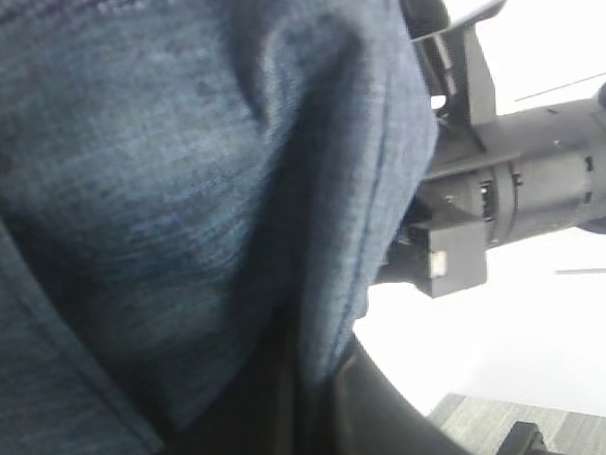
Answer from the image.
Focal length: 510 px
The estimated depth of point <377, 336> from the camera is 18.4in.
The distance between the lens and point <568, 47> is 31.2in.
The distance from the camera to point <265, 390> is 3.3in.
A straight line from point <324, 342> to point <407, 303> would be 16.4in long.
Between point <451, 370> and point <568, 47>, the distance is 22.1in.
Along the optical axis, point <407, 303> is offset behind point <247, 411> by 16.6in.
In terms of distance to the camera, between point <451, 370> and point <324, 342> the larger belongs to point <451, 370>.
